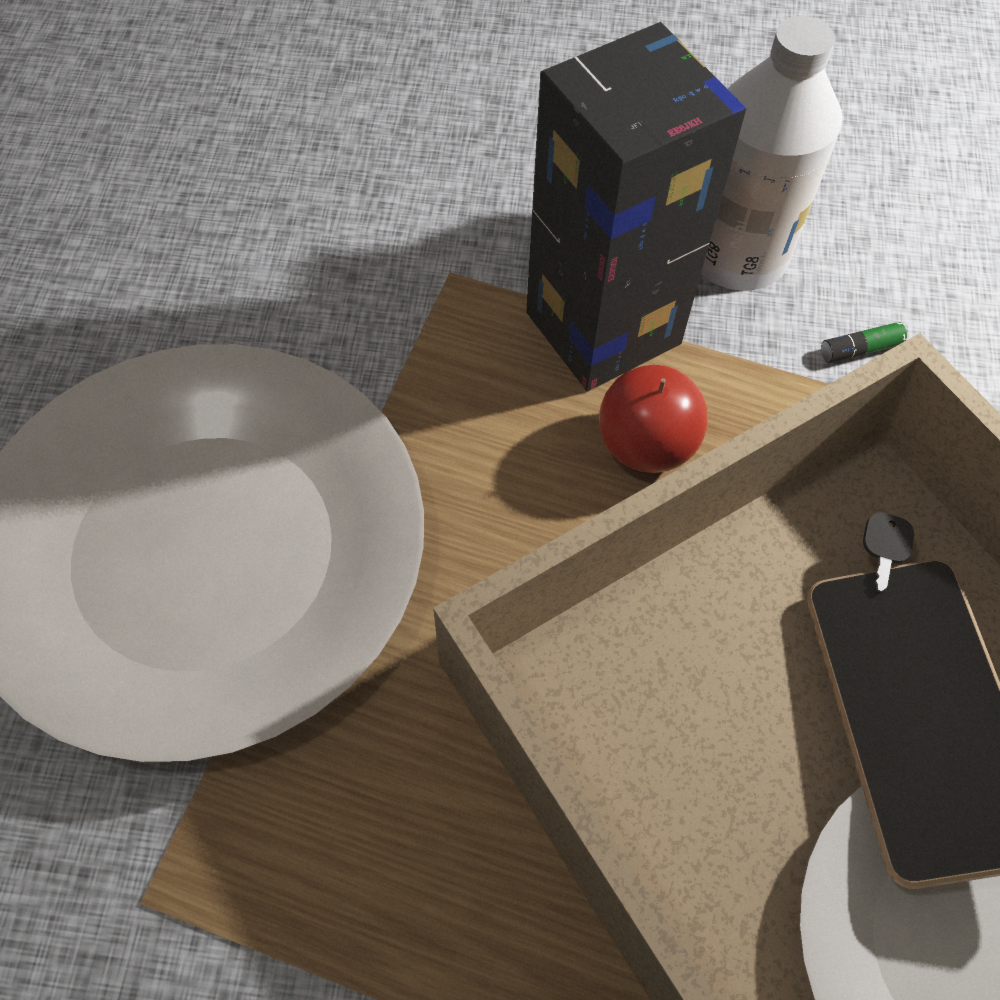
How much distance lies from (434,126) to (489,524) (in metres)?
0.312

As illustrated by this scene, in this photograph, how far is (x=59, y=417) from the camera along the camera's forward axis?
1.969 ft

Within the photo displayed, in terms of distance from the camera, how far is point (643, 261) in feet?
1.816

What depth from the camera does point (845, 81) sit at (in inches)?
30.29

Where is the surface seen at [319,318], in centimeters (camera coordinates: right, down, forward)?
(-11.2, -11.2, 66.3)

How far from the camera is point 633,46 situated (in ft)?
1.679

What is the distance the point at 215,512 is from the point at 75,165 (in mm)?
294

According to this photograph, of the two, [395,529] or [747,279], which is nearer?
[395,529]

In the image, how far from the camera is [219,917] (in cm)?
49.8

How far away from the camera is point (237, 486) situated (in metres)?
0.601

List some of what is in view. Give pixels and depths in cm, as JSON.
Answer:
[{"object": "battery", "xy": [863, 342], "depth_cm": 64.4}, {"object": "key", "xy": [887, 543], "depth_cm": 56.0}]

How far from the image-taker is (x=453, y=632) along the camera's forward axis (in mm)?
486

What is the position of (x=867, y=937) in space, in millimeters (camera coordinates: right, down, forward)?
(168, 200, 490)

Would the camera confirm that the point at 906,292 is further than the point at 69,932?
Yes

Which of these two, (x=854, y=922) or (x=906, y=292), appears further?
(x=906, y=292)

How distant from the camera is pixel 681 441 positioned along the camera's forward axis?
57.4cm

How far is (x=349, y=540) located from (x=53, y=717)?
0.560 feet

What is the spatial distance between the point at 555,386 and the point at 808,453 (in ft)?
0.498
